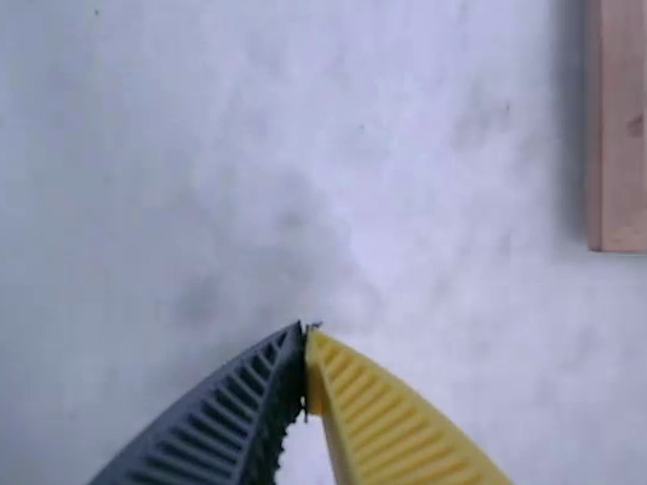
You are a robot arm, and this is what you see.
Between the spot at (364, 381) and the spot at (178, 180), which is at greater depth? the spot at (178, 180)
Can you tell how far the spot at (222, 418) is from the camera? 97 mm
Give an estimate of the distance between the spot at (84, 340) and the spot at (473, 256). 98 mm
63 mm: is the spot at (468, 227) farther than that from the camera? yes
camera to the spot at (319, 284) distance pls 132 mm
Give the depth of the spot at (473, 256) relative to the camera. 128 mm
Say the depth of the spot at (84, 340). 139 mm
